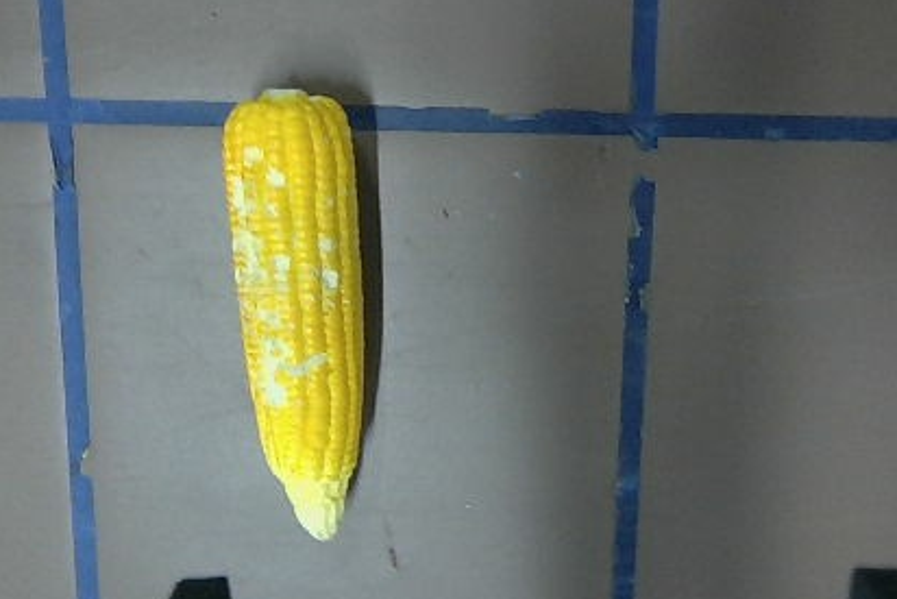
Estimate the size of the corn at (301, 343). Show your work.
Real size ≈ 18.2 cm
Endpoints: (282, 89), (317, 536)
Apparent size = √((317 − 282)² + (536 − 89)²) = 448 px
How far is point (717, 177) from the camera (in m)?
0.410
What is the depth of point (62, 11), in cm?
40.4
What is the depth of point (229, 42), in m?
0.405
